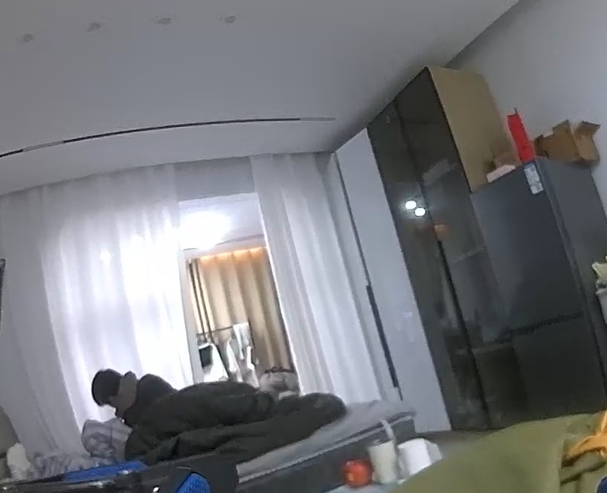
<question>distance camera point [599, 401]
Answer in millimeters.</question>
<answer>1660 mm.</answer>
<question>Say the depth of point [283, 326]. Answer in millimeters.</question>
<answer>3338 mm.</answer>
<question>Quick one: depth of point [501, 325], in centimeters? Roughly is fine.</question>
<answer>229 cm.</answer>
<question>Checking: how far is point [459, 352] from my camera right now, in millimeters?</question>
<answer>2628 mm.</answer>
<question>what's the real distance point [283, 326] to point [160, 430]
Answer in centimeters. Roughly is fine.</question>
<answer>169 cm.</answer>
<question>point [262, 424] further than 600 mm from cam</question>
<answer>Yes.</answer>
